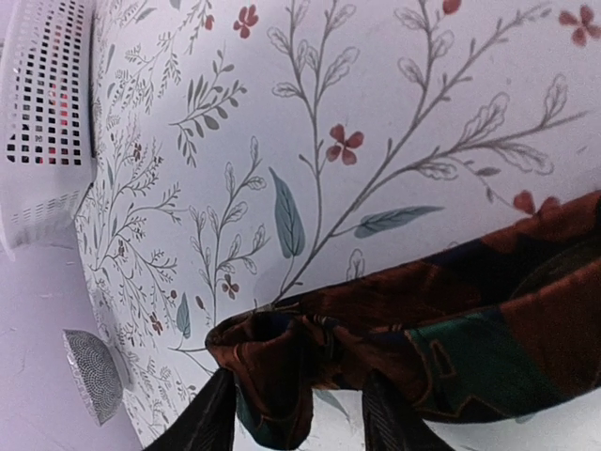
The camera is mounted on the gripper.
Gripper needs to face the white basket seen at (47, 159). What's the shift across and up/down? Roughly is fine. Tell me briefly. -> I'd say 0.23 m left and 0.04 m up.
How far past the fingertips, in the pointing direction, is the white basket? Roughly is fine. Tell me briefly. -> Approximately 0.16 m.
